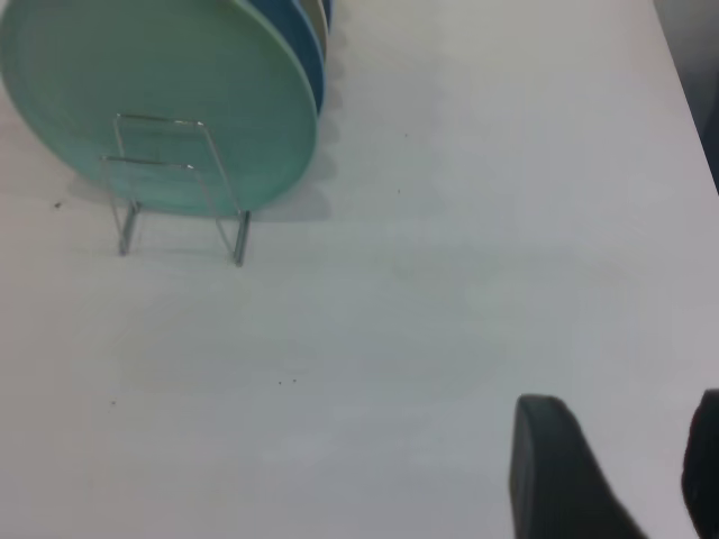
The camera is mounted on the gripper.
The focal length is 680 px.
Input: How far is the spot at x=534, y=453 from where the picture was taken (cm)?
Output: 10.3
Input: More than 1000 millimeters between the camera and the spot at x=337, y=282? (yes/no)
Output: no
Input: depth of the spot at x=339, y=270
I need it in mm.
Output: 495
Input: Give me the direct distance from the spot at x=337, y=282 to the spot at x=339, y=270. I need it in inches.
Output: 0.4
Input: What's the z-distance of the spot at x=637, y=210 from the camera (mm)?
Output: 527
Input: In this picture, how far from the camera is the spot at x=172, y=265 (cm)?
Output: 49.5
